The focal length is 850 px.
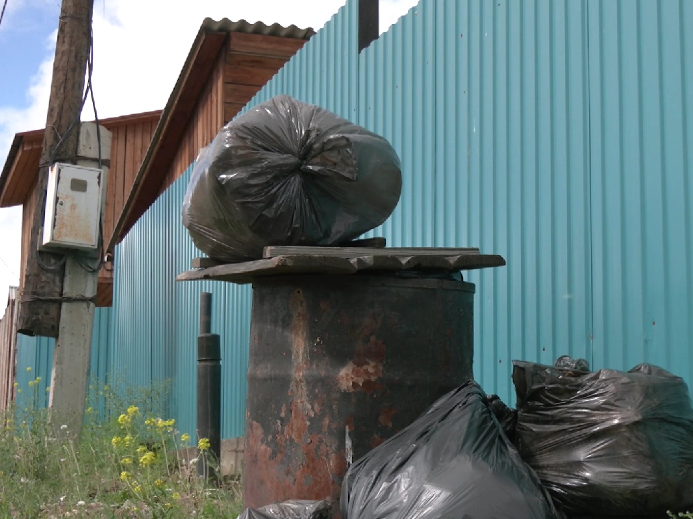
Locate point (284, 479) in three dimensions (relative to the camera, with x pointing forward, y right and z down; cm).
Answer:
(315, -23, 81)

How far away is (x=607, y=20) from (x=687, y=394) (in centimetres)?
153

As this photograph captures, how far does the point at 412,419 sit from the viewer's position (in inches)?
122

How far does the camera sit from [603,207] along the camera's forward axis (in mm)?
3337

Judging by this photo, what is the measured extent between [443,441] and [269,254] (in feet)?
2.93

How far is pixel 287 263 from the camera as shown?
2.89 metres

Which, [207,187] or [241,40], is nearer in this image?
[207,187]

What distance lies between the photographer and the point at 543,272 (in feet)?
12.0

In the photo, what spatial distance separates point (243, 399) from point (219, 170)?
3815 millimetres

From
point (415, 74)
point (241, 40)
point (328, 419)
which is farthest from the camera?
point (241, 40)

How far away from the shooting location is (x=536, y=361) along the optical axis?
3699 mm

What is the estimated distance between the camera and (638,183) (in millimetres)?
3176

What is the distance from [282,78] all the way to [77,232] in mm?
2121

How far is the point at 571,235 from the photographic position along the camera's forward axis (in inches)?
138

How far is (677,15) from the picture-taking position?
3057 millimetres

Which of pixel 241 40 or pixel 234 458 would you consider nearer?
pixel 234 458

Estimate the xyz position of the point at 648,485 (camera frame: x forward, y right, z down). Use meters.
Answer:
(2.62, 0.94, 0.70)

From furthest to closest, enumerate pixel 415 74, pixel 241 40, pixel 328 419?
1. pixel 241 40
2. pixel 415 74
3. pixel 328 419

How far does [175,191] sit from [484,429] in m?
6.69

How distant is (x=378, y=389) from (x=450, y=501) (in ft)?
2.35

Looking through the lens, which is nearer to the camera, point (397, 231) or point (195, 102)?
point (397, 231)

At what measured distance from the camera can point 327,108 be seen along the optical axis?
613 cm

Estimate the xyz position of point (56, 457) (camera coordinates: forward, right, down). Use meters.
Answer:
(5.82, -1.95, 1.34)
